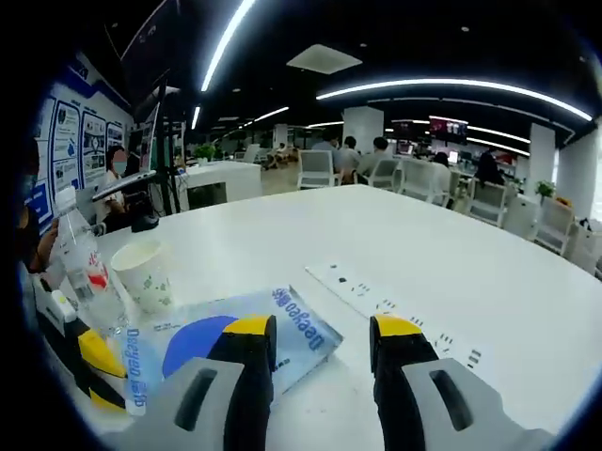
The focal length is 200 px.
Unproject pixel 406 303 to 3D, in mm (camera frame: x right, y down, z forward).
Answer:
(119, 99, 232)

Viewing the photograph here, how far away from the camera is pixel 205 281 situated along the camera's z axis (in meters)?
0.26

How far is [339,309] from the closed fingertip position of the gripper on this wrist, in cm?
11.1

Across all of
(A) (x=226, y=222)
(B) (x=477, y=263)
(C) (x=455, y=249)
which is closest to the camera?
(B) (x=477, y=263)

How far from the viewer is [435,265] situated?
0.32m

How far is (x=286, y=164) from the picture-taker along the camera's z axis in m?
4.77

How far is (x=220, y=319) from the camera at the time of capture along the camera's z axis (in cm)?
17.4

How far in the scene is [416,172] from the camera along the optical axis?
215.0 cm

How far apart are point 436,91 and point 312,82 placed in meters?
2.80

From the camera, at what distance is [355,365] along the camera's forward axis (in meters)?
0.16

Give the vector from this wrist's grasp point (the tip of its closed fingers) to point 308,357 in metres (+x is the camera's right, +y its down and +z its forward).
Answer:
(-0.018, 0.058, 0.022)

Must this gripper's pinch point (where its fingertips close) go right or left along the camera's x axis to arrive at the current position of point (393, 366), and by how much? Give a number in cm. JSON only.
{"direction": "right", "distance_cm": 1.8}

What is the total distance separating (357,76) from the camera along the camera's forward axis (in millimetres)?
3164

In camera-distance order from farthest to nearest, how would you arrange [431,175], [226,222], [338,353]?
[431,175], [226,222], [338,353]

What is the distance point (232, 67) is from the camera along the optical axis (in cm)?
259.6

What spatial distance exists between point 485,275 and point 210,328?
444 millimetres

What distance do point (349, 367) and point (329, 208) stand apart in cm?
49.7

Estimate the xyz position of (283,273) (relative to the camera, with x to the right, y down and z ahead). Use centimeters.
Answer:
(-4.9, 6.8, 29.2)

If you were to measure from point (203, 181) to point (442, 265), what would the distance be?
1951 mm

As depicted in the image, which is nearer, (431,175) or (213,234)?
(213,234)

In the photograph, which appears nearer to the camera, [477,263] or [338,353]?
[338,353]

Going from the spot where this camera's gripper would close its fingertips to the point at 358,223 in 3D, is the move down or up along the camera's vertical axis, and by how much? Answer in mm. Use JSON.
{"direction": "up", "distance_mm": 70}

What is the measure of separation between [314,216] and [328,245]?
0.549ft

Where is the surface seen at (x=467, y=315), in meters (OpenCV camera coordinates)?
(0.205, 0.118, 0.196)

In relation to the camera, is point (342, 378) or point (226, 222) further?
point (226, 222)

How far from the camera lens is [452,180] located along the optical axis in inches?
81.82

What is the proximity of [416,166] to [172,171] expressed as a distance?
2485mm
